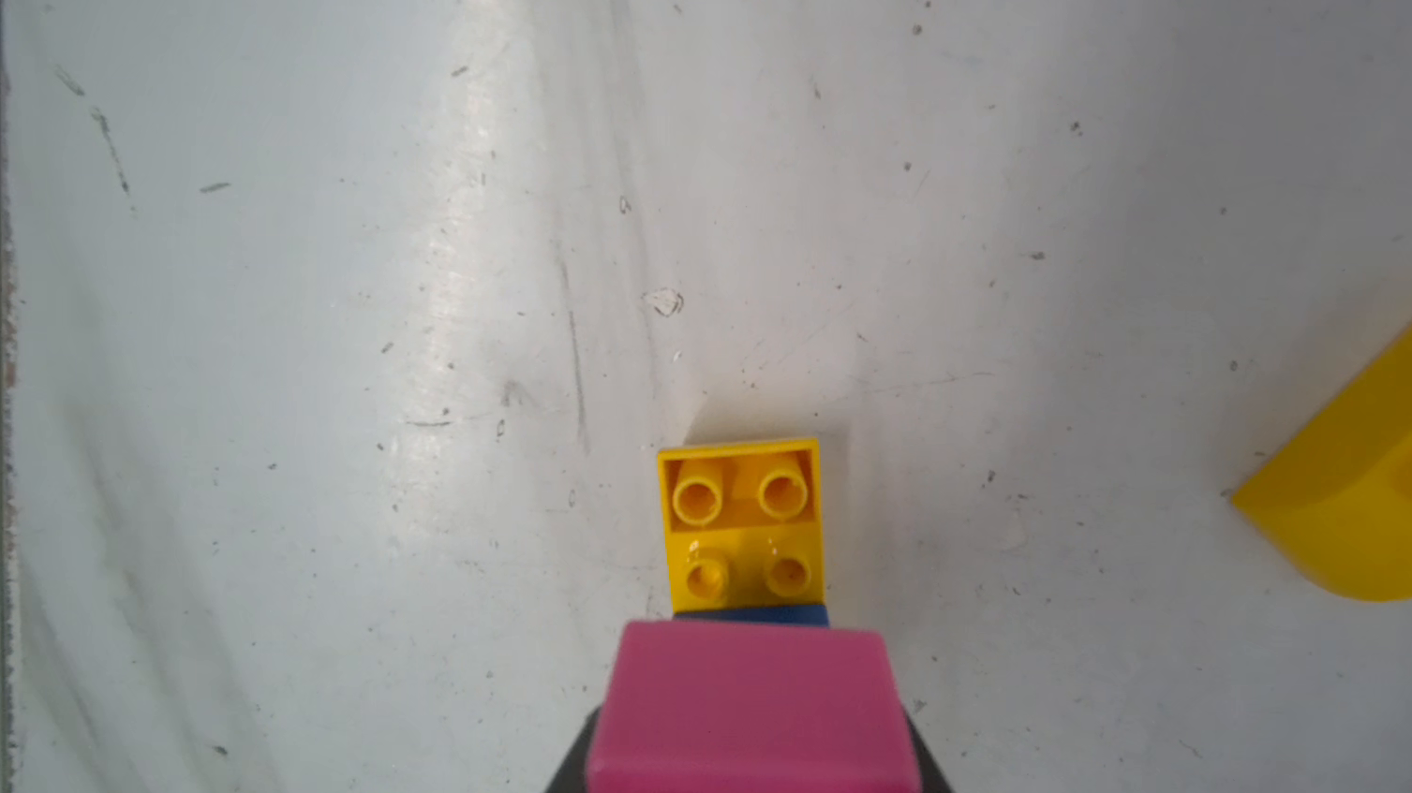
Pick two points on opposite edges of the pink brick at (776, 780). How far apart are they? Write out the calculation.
Real span ~ 3.4 cm
Edge pixels: (587, 780), (919, 780)
Apparent span = 919 - 587 = 332 px
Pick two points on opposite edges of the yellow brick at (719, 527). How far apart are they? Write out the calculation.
Real span ~ 3.0 cm
Edge pixels: (664, 531), (820, 520)
Apparent span = sqrt((820 - 664)**2 + (531 - 520)**2) = 156 px
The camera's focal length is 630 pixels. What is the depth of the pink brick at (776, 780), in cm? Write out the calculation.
Distance = focal length * real span / apparent span = 630 * 3.4 / 332 = 6.5 cm
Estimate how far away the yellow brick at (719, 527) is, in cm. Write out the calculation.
Distance = focal length * real span / apparent span = 630 * 3.0 / 156 = 12.1 cm
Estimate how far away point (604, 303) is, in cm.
13.2
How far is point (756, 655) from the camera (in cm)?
7.5
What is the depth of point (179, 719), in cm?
15.5
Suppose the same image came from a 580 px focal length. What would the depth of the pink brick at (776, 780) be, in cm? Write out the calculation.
Distance = focal length * real span / apparent span = 580 * 3.4 / 332 = 5.9 cm
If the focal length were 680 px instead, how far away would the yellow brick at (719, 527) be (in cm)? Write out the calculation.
Distance = focal length * real span / apparent span = 680 * 3.0 / 156 = 13.1 cm
